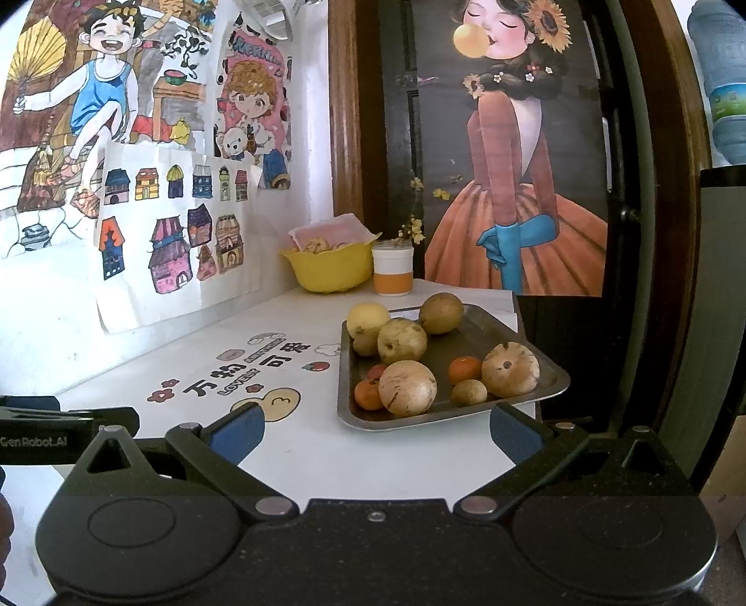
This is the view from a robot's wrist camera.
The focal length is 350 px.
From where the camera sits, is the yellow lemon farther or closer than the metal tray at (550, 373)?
farther
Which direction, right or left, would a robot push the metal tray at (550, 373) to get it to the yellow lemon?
left
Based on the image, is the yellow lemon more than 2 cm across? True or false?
true
